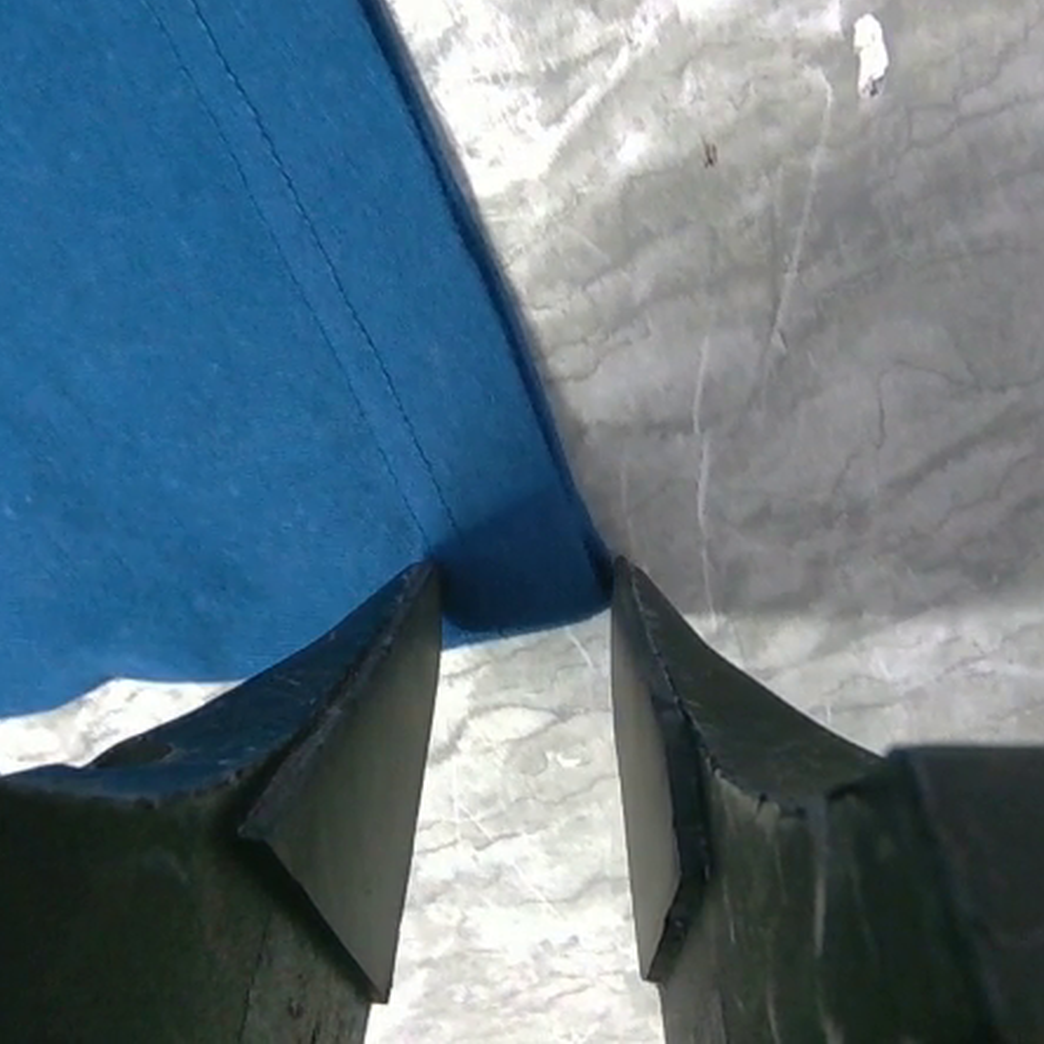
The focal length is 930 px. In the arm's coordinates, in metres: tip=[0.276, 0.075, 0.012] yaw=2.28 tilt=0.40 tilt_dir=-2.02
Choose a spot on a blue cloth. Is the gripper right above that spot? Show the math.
Blue cloth: pixel (156, 363)
Where the gripper would land: (525, 581)
Offset right in the image ≈ -0.056 m
Offset up in the image ≈ 0.035 m
Image right, in the arm's axes = (cos(yaw), sin(yaw)) = (cos(2.28), sin(2.28)) = (-0.651, 0.759)
Image up, in the arm's axes = (-sin(yaw), cos(yaw)) = (-0.759, -0.651)
Move = offset right × image right + offset up × image up = -0.056 × (-0.651, 0.759) + 0.035 × (-0.759, -0.651) = (0.010, -0.065) m
New position = tip + move = (0.276, 0.075) + (0.010, -0.065) = (0.286, 0.010) m
Length of the move = √(0.010² + (-0.065)²) = 0.066 m
Lined up (within 0.02 m)? 0.066 ≥ 0.02, so no
